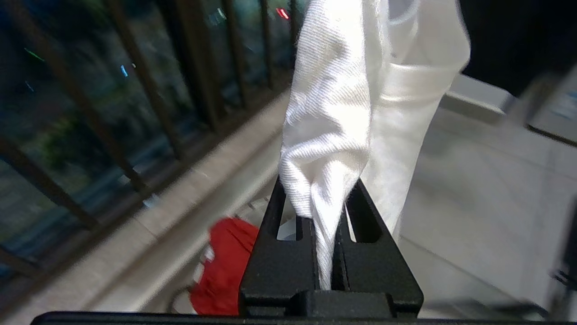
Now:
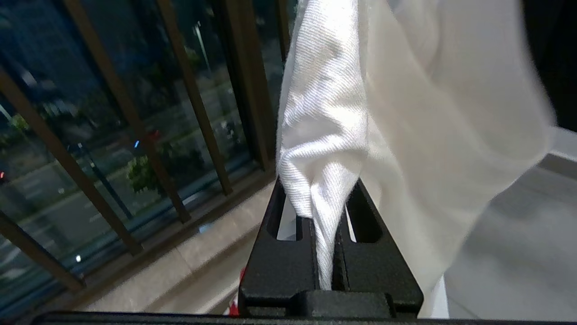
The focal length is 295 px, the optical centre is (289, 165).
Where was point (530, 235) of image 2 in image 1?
[446, 168]
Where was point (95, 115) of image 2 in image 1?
[21, 83]
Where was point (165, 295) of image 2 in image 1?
[133, 265]
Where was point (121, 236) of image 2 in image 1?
[73, 211]
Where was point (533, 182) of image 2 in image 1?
[447, 124]
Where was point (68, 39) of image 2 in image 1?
out of view
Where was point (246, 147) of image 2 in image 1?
[193, 107]
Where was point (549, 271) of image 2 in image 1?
[458, 195]
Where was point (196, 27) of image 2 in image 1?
out of view
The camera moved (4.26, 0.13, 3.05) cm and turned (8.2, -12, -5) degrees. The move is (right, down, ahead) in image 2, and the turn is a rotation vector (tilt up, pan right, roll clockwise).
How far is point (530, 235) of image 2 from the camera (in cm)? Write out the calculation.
Same point in image 1: (446, 168)
Lens distortion: small
With the camera's turn undone = (446, 168) rotated by (-8.2, 12, 5) degrees = (537, 234)
Parallax in x = 537 − 530 = 7 px, too small to triangulate
Depth by eye ≈ 96.8 cm
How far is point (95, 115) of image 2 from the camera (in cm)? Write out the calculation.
Same point in image 1: (21, 83)
Lens distortion: small
With the camera's turn undone = (21, 83) rotated by (-8.2, 12, 5) degrees = (127, 119)
Parallax in x = 127 − 95 = 32 px
Pixels from centre = 127 − 289 = -162 px
Depth = (focal length × move right − pixels from centre × move ahead) / parallax = (295 × 4.26 − (-162) × 3.05) / 32 = (1256.7 − (-494.1)) / 32 = 1750.8 / 32 = 54.7 cm
